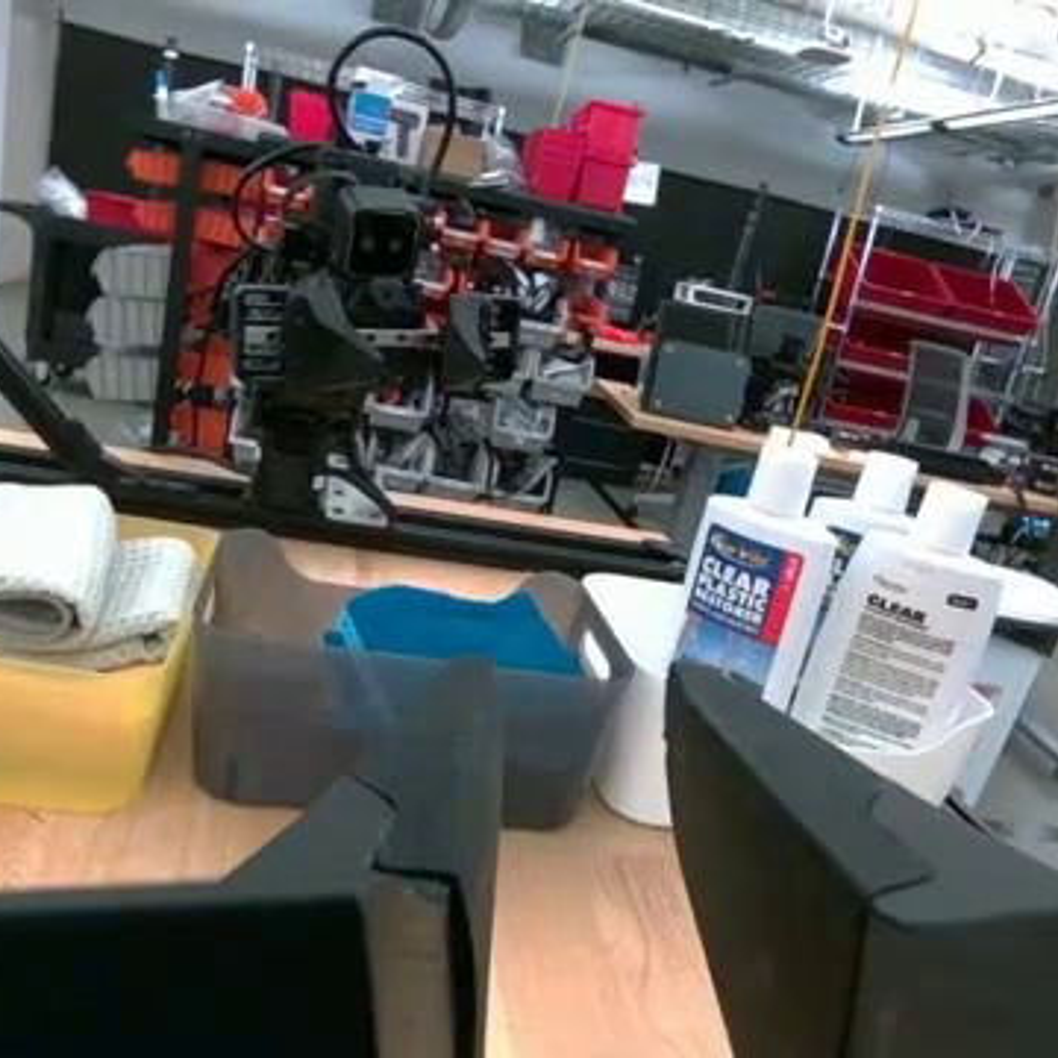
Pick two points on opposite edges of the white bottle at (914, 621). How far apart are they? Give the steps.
True size ≈ 7.5 cm
Edge pixels: (839, 591), (984, 649)
Size in the image = √((984 − 839)² + (649 − 591)²) = 156 px
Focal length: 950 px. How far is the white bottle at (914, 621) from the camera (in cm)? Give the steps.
Depth = focal length × true size / size in the image = 950 × 7.5 / 156 = 45.7 cm
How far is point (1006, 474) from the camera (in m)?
2.512
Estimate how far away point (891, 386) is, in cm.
426.3
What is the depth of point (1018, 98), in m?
4.862
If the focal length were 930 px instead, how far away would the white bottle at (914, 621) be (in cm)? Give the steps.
Depth = focal length × true size / size in the image = 930 × 7.5 / 156 = 44.7 cm
